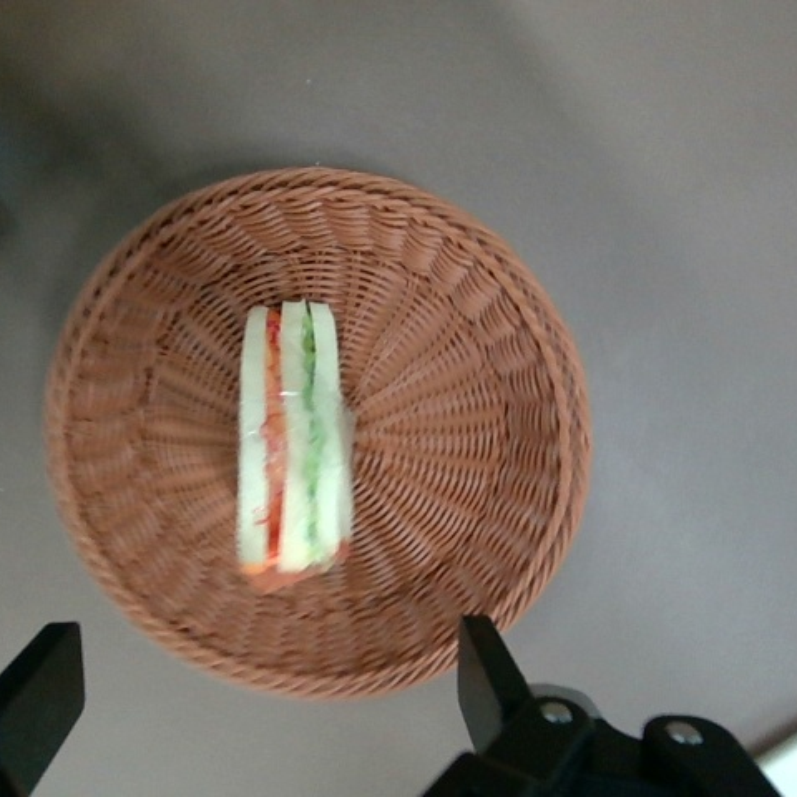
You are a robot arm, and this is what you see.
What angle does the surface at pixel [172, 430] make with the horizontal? Roughly 1°
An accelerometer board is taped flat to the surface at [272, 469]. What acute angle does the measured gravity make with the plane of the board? Roughly 45°
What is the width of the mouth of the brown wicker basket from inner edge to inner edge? Roughly 273 millimetres
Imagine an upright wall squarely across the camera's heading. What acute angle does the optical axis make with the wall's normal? Roughly 79°
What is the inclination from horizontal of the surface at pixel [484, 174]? Roughly 0°
